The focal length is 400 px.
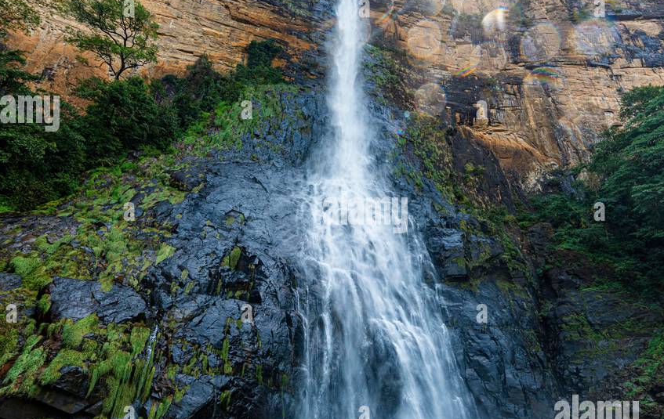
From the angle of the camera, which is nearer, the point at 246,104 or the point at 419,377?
the point at 419,377

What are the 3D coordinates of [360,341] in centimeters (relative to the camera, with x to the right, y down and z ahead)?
(97, 431, 1240)

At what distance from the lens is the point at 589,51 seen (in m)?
29.7

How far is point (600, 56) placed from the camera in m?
29.3

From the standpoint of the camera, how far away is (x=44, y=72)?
63.8ft

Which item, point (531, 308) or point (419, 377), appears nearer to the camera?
point (419, 377)

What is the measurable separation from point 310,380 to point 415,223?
9330mm

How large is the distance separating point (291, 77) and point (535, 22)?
2124 centimetres

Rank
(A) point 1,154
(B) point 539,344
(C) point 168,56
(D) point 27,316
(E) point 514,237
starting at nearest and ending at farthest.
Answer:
(D) point 27,316, (A) point 1,154, (B) point 539,344, (E) point 514,237, (C) point 168,56

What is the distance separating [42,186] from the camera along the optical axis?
497 inches

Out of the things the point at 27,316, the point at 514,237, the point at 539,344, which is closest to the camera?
the point at 27,316

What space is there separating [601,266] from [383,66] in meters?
18.4

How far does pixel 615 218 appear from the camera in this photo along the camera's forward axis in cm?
1870

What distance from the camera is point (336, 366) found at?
11589mm

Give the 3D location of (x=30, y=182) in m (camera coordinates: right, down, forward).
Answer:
(-8.75, -0.69, 12.60)

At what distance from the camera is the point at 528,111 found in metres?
27.0

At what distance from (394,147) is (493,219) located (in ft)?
21.8

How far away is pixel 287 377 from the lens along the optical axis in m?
10.4

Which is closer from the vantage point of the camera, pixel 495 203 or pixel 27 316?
pixel 27 316

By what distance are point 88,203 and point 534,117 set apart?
26.2m

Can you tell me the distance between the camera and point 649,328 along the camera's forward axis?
537 inches

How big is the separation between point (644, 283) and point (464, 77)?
748 inches

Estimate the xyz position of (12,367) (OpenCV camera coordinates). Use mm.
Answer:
(-5924, 3020, 7707)
